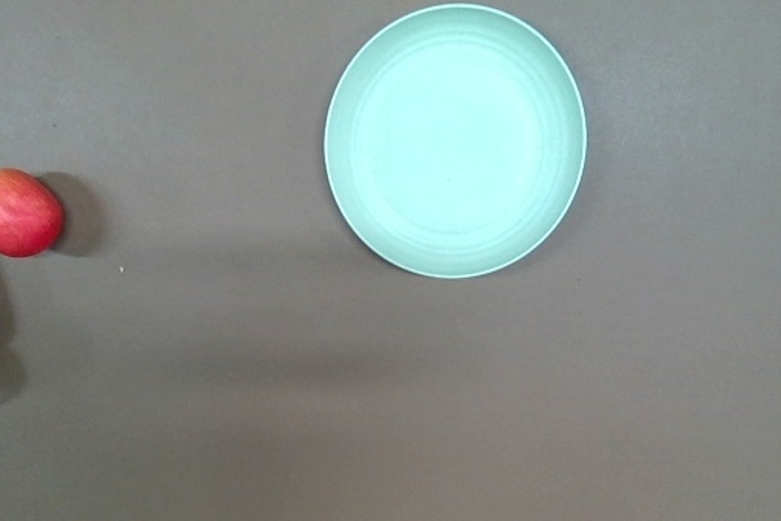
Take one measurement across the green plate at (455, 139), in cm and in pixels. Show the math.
Real size ~ 22.7 cm
Edge pixels: (324, 151), (585, 131)
Size in pixels = sqrt((585 - 324)**2 + (151 - 131)**2) = 262 px
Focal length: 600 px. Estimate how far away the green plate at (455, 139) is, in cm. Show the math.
Depth = focal length * real size / size in pixels = 600 * 22.7 / 262 = 52.0 cm
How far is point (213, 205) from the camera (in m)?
0.564
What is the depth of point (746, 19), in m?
0.487
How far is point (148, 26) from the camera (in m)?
0.522
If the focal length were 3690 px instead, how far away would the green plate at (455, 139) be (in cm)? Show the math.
Depth = focal length * real size / size in pixels = 3690 * 22.7 / 262 = 319.7 cm
